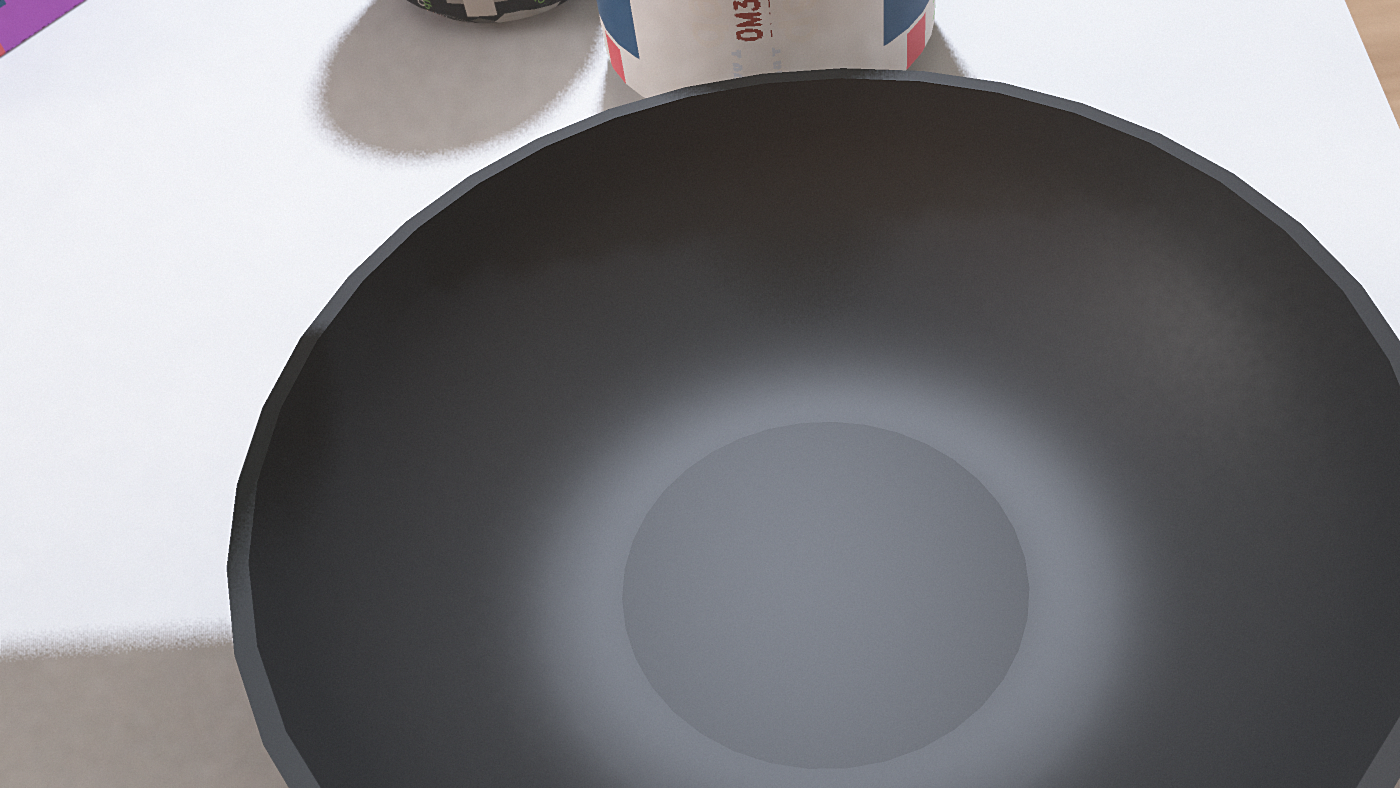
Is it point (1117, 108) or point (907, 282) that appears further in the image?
point (1117, 108)

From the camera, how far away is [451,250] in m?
0.224

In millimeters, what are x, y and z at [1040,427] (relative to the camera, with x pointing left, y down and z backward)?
(-59, 6, -225)

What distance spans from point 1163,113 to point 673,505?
146 millimetres

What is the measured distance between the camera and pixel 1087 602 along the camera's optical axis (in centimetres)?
20.4

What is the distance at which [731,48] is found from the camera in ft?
0.901

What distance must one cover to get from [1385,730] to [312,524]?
145mm

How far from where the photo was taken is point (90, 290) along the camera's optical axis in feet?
0.935

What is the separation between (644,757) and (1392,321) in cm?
15.8

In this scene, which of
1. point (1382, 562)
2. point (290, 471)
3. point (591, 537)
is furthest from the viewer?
point (591, 537)

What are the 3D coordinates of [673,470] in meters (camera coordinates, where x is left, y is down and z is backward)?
(0.005, 0.014, -0.230)

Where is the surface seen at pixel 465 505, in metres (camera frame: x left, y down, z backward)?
(0.039, 0.019, -0.218)

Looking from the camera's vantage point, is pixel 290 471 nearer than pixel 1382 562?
No

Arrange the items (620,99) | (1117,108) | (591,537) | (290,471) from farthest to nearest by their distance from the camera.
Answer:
(620,99) > (1117,108) > (591,537) > (290,471)

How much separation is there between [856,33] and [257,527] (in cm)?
16.4

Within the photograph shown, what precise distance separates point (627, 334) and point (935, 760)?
9.5cm

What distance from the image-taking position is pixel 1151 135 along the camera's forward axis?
0.701 feet

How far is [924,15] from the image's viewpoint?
0.292m

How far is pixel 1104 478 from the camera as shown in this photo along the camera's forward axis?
21.5 cm

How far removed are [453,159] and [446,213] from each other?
3.31 inches

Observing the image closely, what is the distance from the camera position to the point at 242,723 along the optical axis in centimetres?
21.1

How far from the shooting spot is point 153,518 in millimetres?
241
